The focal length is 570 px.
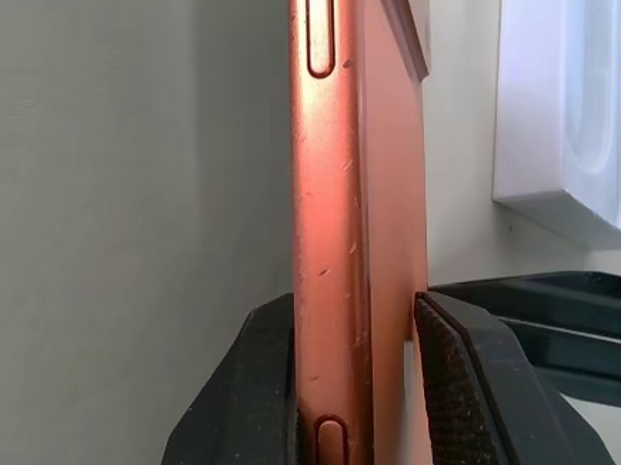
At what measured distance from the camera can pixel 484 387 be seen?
0.065 metres

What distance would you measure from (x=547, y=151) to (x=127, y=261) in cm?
13.4

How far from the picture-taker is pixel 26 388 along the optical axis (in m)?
0.077

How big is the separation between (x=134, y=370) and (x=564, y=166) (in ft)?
0.461

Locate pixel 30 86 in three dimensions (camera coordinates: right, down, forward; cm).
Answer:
(-4.0, -2.1, 8.0)

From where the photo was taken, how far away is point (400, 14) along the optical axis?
103 mm

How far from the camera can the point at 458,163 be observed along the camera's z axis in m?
0.162

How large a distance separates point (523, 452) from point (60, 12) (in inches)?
3.37

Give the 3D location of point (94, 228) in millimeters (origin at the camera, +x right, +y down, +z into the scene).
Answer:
(-33, 0, 85)

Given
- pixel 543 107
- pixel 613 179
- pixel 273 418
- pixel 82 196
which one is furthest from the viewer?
pixel 613 179

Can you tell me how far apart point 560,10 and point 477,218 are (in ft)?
0.227

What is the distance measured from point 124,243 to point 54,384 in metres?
0.023

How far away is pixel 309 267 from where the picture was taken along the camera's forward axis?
65 millimetres

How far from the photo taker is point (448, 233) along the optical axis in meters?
0.156

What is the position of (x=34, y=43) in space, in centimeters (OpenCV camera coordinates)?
(-4.0, -2.7, 8.1)

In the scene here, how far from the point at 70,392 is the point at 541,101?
0.509 ft

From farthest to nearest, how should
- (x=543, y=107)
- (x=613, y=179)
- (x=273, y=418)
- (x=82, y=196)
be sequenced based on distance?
(x=613, y=179), (x=543, y=107), (x=82, y=196), (x=273, y=418)

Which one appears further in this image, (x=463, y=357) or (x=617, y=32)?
(x=617, y=32)

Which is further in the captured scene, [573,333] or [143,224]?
[573,333]

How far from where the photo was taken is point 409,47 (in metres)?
0.113

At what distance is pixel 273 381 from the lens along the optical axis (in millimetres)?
65

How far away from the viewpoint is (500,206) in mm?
179

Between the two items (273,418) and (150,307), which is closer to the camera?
(273,418)
